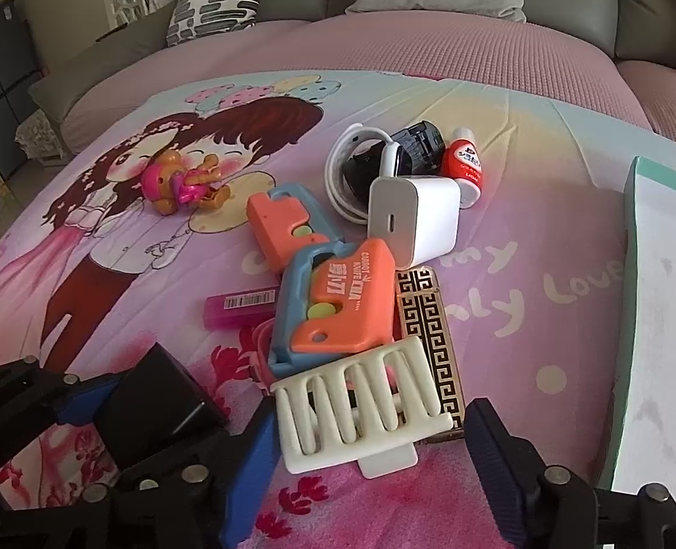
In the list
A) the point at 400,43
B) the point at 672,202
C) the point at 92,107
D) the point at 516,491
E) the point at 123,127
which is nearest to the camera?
the point at 516,491

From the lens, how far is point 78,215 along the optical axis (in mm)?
296

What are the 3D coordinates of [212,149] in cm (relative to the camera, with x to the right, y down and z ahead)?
(-11.4, -11.3, 30.1)

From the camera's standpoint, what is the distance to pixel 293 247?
181mm

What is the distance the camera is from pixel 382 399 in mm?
98

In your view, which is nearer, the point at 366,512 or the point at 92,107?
the point at 366,512

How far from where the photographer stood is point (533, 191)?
20.5cm

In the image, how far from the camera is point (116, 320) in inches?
7.70

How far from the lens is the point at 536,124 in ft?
0.840

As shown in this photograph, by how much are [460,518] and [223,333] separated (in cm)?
13.8

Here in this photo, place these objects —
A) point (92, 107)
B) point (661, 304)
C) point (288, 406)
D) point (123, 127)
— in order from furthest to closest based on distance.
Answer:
1. point (92, 107)
2. point (123, 127)
3. point (661, 304)
4. point (288, 406)

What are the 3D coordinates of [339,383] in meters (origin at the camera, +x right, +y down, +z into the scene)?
(0.000, 0.033, 0.105)

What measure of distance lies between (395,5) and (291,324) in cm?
82.2

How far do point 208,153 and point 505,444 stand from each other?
312 millimetres

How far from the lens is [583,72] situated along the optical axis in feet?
1.229

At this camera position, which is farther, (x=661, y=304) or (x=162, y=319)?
(x=162, y=319)

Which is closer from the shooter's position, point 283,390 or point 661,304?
point 283,390

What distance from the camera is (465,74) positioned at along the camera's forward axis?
0.380 metres

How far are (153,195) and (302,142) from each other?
0.124 meters

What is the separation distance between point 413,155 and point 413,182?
0.074 m

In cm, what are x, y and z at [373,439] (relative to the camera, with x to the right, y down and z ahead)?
(0.9, 4.5, 9.3)

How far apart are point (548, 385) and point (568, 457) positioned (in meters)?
0.033

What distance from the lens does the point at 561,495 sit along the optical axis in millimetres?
57
